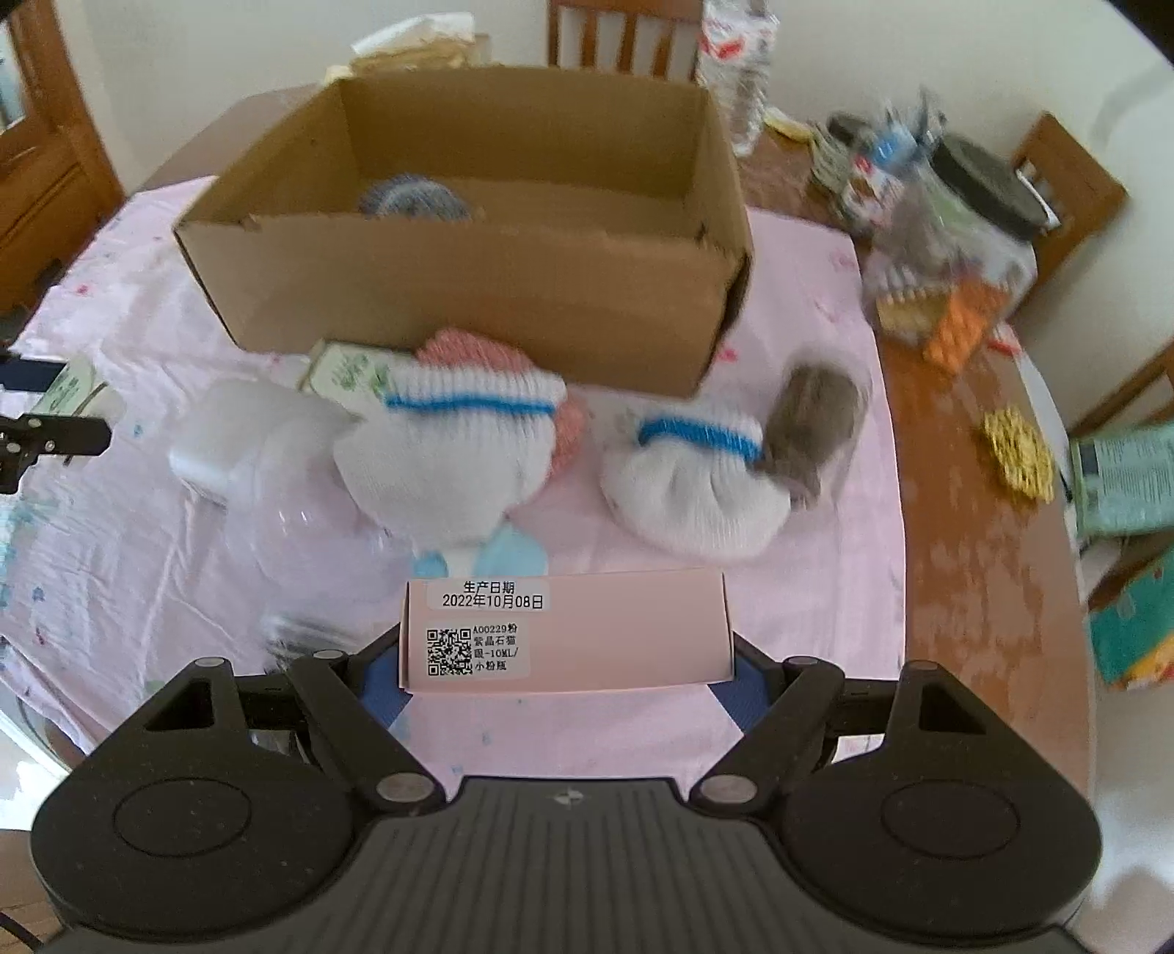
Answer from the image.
Should a centred tool travel towards or away from the left side of the frame to grab the translucent white container at (x=235, y=434)?
towards
If this image were split down the middle into two tiles, which tile would hold the part of the translucent white container at (x=235, y=434), right or left?
left
